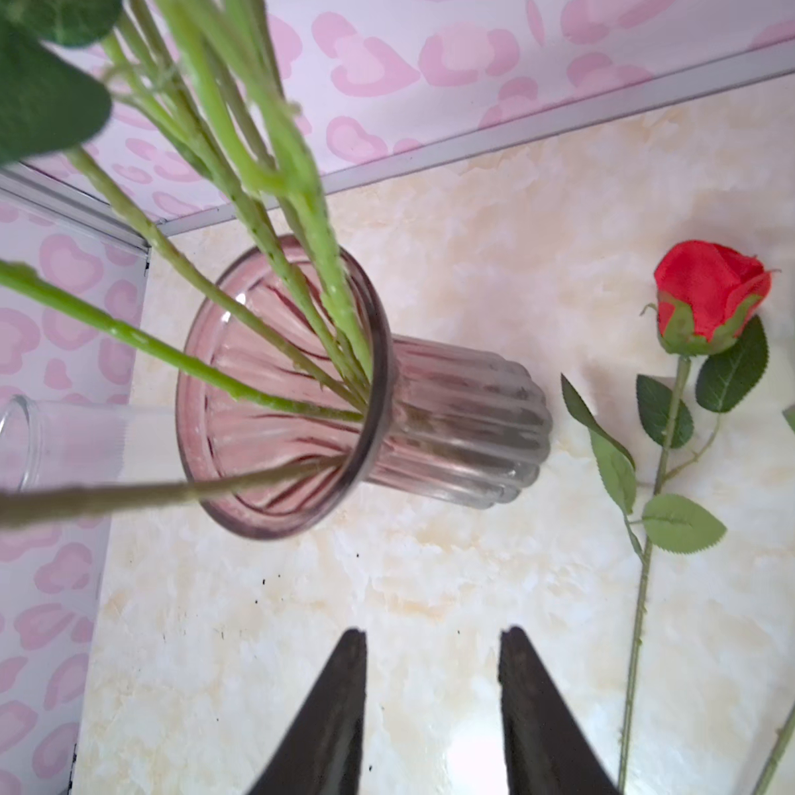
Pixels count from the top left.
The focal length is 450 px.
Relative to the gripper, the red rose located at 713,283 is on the right.
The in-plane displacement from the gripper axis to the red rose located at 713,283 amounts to 15.5 centimeters to the right and 3.3 centimeters up.
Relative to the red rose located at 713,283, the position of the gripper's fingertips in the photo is lower.
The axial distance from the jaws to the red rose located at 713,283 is 17.4 centimeters.
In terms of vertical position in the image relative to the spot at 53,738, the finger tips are further up.
